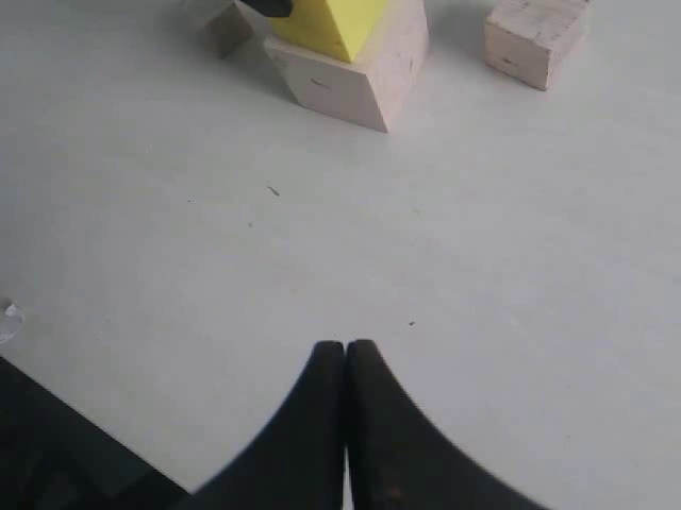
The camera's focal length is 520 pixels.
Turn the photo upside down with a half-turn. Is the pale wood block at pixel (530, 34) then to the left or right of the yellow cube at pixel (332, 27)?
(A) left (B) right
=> (A)
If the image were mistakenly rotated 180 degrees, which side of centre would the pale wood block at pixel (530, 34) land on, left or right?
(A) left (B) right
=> (A)
